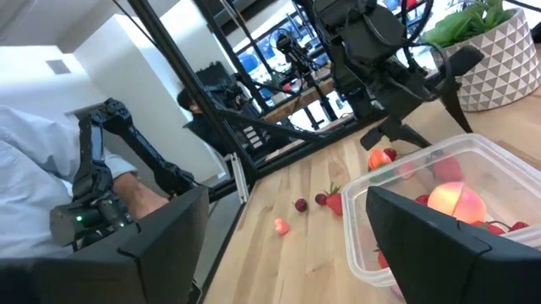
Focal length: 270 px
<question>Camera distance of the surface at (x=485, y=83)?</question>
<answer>447 mm.</answer>
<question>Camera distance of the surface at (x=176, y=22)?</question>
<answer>4094 mm.</answer>
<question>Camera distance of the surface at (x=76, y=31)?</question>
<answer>3768 mm.</answer>
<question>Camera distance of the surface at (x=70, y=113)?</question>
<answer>3546 mm.</answer>
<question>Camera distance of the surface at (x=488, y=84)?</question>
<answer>447 mm.</answer>
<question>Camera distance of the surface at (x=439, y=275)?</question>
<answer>71 mm.</answer>
